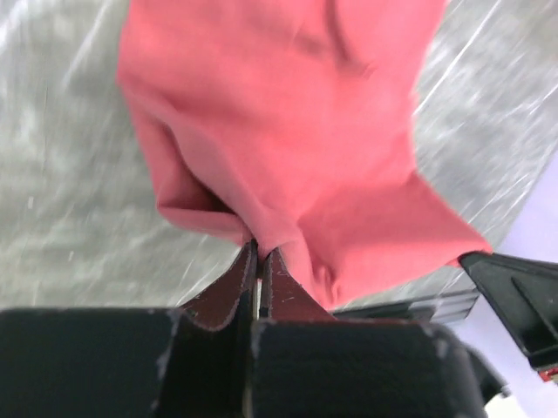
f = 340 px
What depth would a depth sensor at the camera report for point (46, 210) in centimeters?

Roughly 20.5cm

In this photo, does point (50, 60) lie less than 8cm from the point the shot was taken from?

No

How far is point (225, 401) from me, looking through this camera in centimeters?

Roughly 6.4cm

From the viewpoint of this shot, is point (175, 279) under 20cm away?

No

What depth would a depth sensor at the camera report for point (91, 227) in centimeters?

Roughly 22.4cm

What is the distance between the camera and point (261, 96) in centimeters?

Roughly 23.5cm

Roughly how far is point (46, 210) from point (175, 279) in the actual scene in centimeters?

Roughly 10.9cm

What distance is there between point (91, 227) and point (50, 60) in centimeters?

Roughly 10.2cm

